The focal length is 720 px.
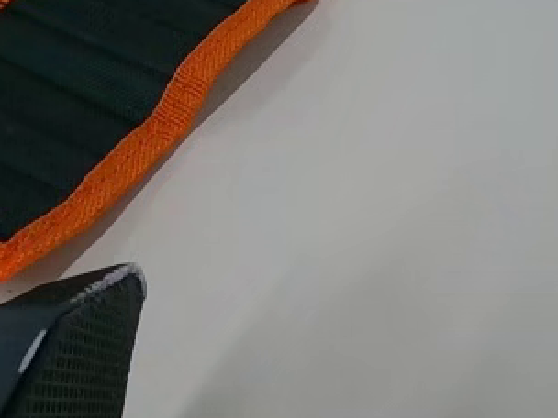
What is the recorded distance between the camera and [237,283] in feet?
0.496

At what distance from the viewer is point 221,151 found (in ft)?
0.588

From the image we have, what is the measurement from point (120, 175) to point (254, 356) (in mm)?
59

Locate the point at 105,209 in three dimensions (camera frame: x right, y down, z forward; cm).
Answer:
(-3.9, 0.0, 16.5)

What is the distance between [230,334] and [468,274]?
2.08 inches

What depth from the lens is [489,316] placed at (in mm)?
145

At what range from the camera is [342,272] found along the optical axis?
0.154 metres

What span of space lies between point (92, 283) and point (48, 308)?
0.013 m

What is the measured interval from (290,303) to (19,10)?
128 millimetres

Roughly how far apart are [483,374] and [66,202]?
9.7 centimetres

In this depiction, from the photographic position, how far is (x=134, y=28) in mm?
209

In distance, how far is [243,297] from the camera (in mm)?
149

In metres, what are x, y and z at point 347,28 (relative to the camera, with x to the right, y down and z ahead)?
(0.021, -0.055, 0.220)

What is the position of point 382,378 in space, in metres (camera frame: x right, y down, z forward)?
(0.020, 0.032, 0.136)

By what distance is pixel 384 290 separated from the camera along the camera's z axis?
0.151 m

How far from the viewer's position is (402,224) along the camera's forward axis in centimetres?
16.5

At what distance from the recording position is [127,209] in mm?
164
